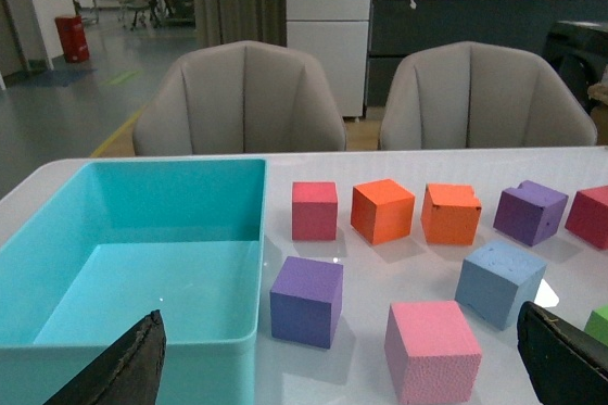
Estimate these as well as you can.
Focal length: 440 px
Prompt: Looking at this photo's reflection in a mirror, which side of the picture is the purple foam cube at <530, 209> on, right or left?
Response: left

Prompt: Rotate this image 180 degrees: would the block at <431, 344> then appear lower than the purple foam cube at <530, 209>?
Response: no

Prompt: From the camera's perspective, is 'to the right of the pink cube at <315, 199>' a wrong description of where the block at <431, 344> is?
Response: no

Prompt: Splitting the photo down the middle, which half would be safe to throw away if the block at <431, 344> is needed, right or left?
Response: left

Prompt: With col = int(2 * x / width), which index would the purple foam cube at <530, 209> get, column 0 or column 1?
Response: column 1

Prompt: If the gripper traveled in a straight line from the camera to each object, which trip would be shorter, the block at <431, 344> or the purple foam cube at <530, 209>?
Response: the block

